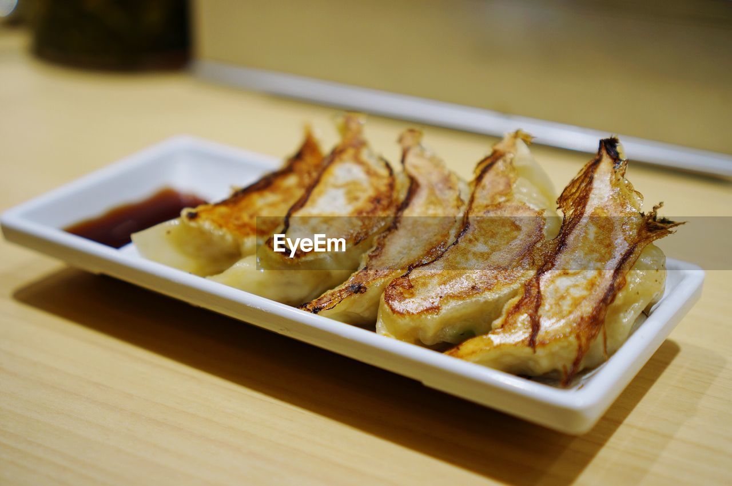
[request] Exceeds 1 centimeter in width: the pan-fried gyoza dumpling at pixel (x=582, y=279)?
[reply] yep
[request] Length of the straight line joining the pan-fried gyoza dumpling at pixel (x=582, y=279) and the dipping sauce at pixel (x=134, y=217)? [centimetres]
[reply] I get 19.4 centimeters.
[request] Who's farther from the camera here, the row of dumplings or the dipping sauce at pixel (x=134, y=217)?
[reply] It's the dipping sauce.
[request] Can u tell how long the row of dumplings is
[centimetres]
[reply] Maybe 16.9 centimeters.
